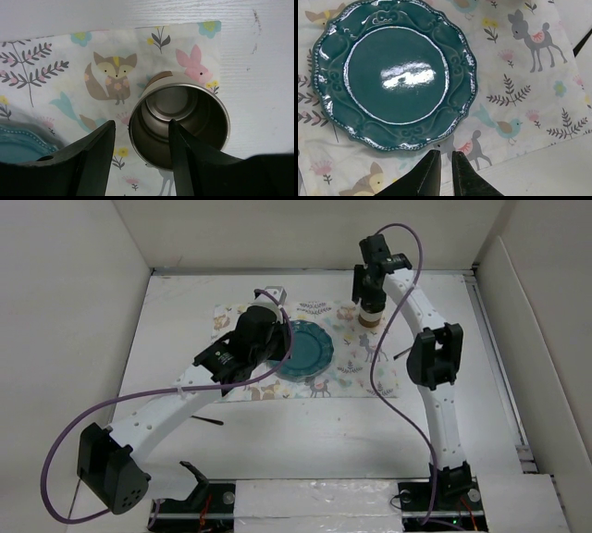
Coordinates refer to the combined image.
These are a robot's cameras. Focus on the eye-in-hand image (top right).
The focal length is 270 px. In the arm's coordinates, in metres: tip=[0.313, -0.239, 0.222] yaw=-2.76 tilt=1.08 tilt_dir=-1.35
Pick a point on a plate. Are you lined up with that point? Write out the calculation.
Plate: at (394, 73)
Where the gripper would land if it went straight down: (406, 165)
Offset right in the image ≈ -0.019 m
Offset up in the image ≈ 0.119 m
Image right, in the arm's axes = (cos(yaw), sin(yaw)) = (cos(-2.76), sin(-2.76)) = (-0.928, -0.372)
Image up, in the arm's axes = (-sin(yaw), cos(yaw)) = (0.372, -0.928)
Move = offset right * image right + offset up * image up = -0.019 * (-0.928, -0.372) + 0.119 * (0.372, -0.928) = (0.062, -0.103) m
New position = tip + move = (0.313, -0.239) + (0.062, -0.103) = (0.375, -0.342) m
Length of the move = sqrt(0.062^2 + (-0.103)^2) = 0.120 m
Lined up (within 0.02 m)? 0.120 >= 0.02, so no
